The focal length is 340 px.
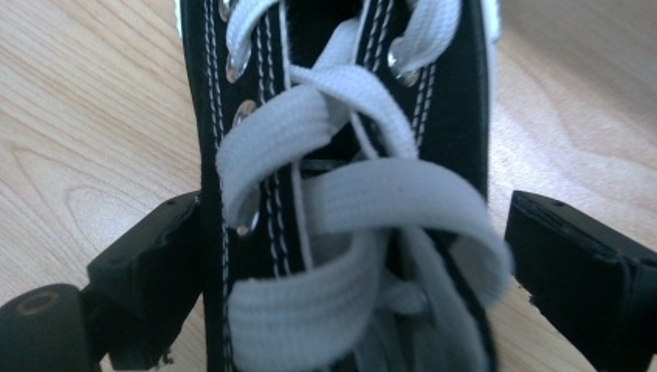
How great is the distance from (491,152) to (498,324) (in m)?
0.063

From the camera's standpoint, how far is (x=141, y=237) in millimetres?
68

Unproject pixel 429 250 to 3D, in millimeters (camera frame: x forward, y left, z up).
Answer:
(54, -16, -10)

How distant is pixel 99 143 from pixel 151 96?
28 mm

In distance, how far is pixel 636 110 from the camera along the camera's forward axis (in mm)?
118

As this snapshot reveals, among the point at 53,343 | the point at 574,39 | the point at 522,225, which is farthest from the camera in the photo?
the point at 574,39

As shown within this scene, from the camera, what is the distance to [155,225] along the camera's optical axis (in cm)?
7.3

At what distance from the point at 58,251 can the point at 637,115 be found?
22.3 cm

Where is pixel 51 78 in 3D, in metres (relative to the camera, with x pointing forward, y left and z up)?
(0.133, 0.110, 0.043)

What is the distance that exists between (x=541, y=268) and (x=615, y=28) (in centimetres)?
9.9

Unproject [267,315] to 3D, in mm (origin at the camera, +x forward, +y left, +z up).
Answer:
(53, 9, -20)

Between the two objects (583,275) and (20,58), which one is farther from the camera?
(20,58)

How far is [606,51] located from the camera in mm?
118

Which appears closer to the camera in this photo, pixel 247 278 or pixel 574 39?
pixel 247 278

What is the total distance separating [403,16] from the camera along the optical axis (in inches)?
2.75

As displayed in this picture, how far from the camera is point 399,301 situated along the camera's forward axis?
0.187ft

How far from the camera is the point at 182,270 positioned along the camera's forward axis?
75 millimetres

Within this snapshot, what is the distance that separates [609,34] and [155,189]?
175 mm

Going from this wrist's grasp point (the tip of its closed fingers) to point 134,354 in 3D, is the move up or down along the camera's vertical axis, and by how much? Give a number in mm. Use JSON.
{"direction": "down", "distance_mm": 25}

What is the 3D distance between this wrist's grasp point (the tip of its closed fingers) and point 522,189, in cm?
6.2

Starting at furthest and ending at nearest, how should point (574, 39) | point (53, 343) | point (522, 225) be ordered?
point (574, 39)
point (522, 225)
point (53, 343)

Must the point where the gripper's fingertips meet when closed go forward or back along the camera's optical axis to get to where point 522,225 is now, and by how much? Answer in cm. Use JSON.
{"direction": "back", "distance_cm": 2.9}

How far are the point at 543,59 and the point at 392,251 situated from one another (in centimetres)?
10.6

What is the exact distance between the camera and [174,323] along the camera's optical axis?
71mm

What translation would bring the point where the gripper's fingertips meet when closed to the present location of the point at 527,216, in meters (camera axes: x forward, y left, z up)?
(-0.031, -0.040, -0.001)

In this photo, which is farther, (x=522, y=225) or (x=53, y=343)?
(x=522, y=225)

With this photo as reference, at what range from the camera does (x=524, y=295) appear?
121 mm
